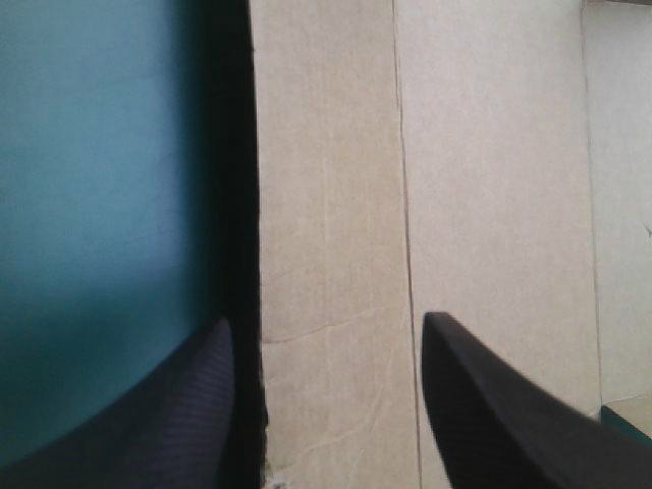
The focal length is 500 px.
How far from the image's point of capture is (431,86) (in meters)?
0.238

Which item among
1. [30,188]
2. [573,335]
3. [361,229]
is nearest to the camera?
[30,188]

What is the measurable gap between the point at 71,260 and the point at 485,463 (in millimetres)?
124

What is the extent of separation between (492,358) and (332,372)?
0.119 m

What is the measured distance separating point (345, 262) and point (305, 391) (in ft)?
0.174

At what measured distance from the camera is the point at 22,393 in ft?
0.469

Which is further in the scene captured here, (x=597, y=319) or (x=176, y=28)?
(x=597, y=319)

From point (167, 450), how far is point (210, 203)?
0.108m

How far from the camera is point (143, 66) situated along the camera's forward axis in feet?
0.527

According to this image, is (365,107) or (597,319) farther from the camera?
(597,319)

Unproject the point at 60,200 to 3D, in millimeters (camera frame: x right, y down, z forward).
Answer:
(-76, -6, 148)

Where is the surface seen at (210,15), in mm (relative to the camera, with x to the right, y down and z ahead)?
(-38, -70, 174)

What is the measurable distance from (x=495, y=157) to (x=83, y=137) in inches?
7.88

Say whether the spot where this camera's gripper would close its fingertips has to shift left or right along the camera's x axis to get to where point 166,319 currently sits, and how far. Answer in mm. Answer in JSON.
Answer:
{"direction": "left", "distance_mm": 53}

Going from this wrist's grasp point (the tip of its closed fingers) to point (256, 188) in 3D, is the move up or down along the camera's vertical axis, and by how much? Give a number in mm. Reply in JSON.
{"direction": "up", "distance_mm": 43}

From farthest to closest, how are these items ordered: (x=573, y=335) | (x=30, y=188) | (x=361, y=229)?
(x=573, y=335) → (x=361, y=229) → (x=30, y=188)

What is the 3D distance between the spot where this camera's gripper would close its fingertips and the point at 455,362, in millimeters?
36

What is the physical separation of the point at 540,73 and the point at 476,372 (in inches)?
9.84

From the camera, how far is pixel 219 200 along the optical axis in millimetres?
176

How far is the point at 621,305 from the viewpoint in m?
0.349

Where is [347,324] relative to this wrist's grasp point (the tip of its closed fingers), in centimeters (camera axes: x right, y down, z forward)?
(0.9, 1.2, 8.8)

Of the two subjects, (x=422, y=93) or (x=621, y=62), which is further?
(x=621, y=62)

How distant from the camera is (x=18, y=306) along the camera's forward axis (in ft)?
0.466

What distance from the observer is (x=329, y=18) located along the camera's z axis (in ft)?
0.667

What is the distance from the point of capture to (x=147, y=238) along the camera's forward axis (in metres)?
0.162

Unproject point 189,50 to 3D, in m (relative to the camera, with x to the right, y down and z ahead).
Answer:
(-0.044, -0.057, 0.170)

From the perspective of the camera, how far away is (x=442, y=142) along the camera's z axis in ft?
0.798
